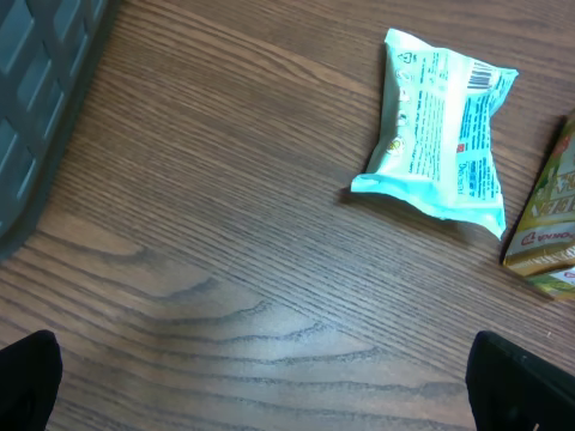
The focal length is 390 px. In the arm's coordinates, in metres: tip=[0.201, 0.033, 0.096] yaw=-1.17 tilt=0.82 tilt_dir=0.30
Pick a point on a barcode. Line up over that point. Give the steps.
Barcode: pixel (480, 76)
Where the gripper would land: (231, 358)
Gap right in the picture ≈ 0.148 m
Gap up in the picture ≈ 0.167 m
Picture right, in the arm's axes = (cos(yaw), sin(yaw)) = (cos(-1.17), sin(-1.17)) = (0.390, -0.921)
Picture up, in the arm's axes = (-sin(yaw), cos(yaw)) = (0.921, 0.390)
Move = gap right · picture right + gap up · picture up = 0.148 · (0.390, -0.921) + 0.167 · (0.921, 0.390) = (0.212, -0.071) m
New position = tip + move = (0.201, 0.033) + (0.212, -0.071) = (0.413, -0.038) m
Length of the move = √(0.212² + (-0.071)²) = 0.224 m
Lined up to begin with (within 0.02 m)? 0.224 ≥ 0.02, so no
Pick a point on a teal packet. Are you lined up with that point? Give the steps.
Teal packet: pixel (430, 168)
Where the gripper would land: (231, 358)
Gap right in the picture ≈ 0.104 m
Gap up in the picture ≈ 0.098 m
Picture right, in the arm's axes = (cos(yaw), sin(yaw)) = (cos(-1.17), sin(-1.17)) = (0.390, -0.921)
Picture up, in the arm's axes = (-sin(yaw), cos(yaw)) = (0.921, 0.390)
Move = gap right · picture right + gap up · picture up = 0.104 · (0.390, -0.921) + 0.098 · (0.921, 0.390) = (0.131, -0.058) m
New position = tip + move = (0.201, 0.033) + (0.131, -0.058) = (0.332, -0.025) m
Length of the move = √(0.131² + (-0.058)²) = 0.143 m
Lined up (within 0.02 m)? 0.143 ≥ 0.02, so no
